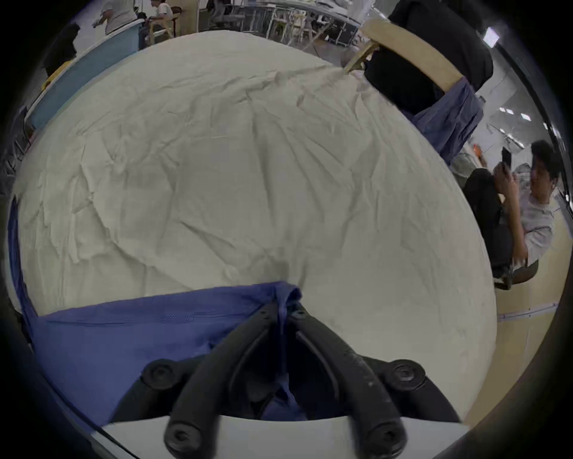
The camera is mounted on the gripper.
### Distance of the spot at 164,271 from the lens?
1: 4.8cm
2: 2.4cm
3: 9.6cm
4: 1.2cm
3

### From the camera's viewpoint, is the spot at 403,193 closer in than the spot at 271,241?
1: Yes
2: No
2

### Need to know if the spot at 232,97 is further from the camera than the spot at 321,270.
1: Yes
2: No
1

### Distance from the spot at 271,241 to the spot at 232,97?
1: 18.9cm
2: 37.1cm
3: 9.6cm
1

